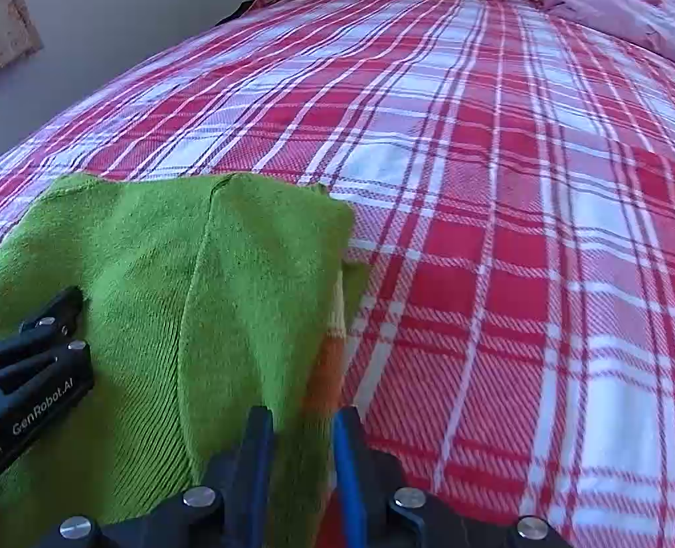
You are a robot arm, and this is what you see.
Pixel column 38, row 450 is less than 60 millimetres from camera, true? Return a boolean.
False

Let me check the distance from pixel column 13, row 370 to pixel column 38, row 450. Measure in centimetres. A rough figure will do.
3

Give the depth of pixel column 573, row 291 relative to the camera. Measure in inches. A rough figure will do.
7

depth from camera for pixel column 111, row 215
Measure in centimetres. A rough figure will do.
21

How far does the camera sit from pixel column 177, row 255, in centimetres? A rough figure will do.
17

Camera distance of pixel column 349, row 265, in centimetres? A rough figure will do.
20

